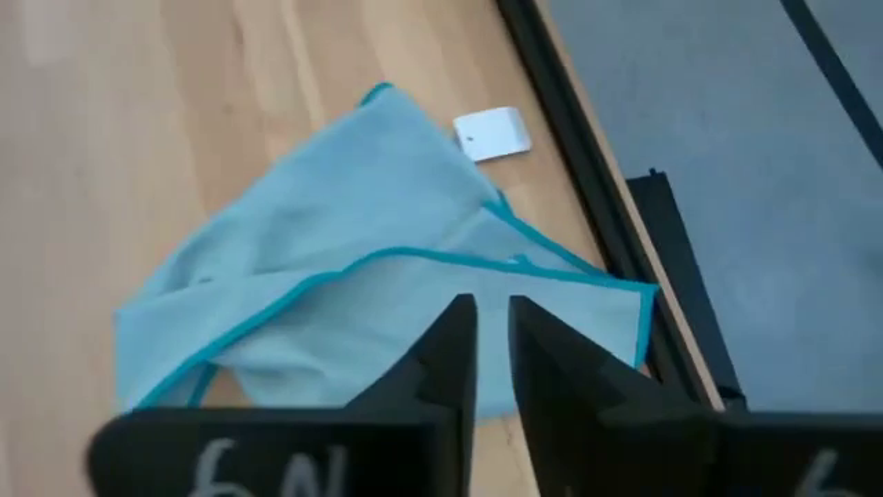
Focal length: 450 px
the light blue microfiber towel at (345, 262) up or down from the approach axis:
Down.
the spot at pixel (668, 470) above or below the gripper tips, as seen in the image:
Below.
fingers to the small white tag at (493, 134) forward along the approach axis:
23.2 centimetres.
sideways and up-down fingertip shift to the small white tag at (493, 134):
Right by 2.6 centimetres, up by 2.0 centimetres.
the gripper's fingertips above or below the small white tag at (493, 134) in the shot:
Below.
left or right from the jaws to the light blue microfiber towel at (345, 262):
Left.
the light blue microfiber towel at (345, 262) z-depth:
29.3 centimetres.
